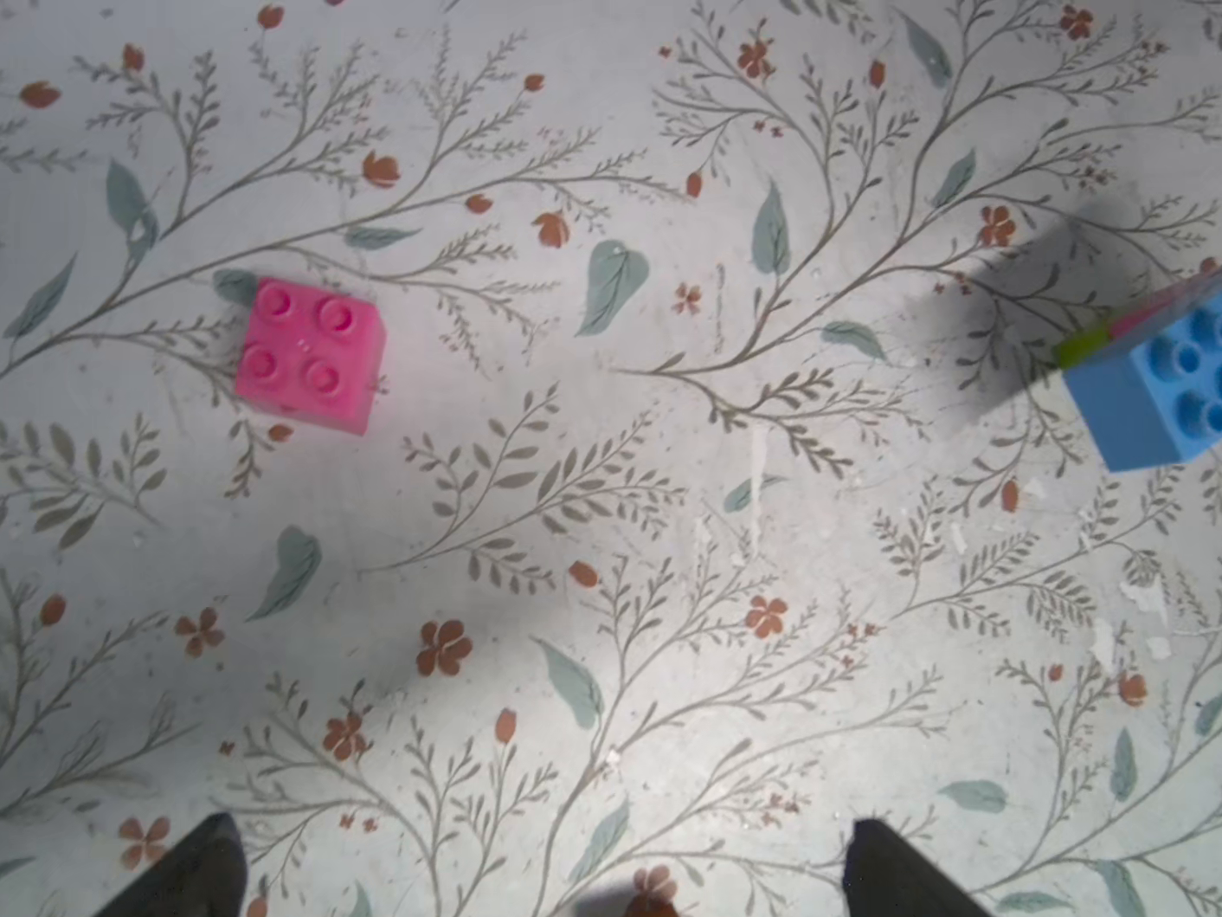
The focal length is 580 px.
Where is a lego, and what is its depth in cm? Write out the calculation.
Location: (311, 358)
Opposite edges: (297, 417), (329, 292)
Apparent span = sqrt((329 - 297)^2 + (417 - 292)^2) = 129 px
Real span ≈ 3.3 cm
Depth = focal length * real span / apparent span = 580 * 3.3 / 129 = 14.8 cm
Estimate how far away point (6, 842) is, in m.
0.155
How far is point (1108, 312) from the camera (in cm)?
22.1
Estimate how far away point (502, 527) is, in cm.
18.1
